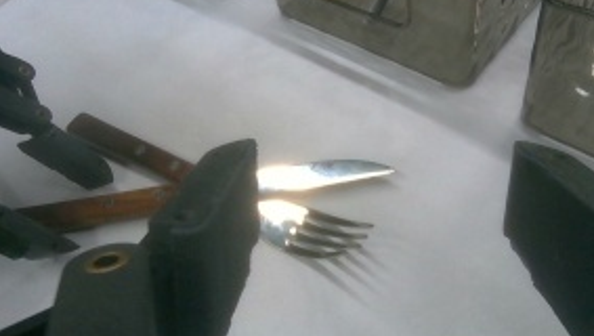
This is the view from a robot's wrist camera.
Distance of the surface at (574, 34) from the lens? Tell me briefly.
Answer: The surface at (574, 34) sits 16.4 centimetres from the camera.
Report the depth value at the surface at (99, 87). Use a full sentence.
Answer: By my estimate, the surface at (99, 87) is 31.6 centimetres from the camera.
In this picture, how far from the camera is the surface at (76, 122)? Use a full sentence.
Answer: From where the picture was taken, the surface at (76, 122) is about 28.5 centimetres away.
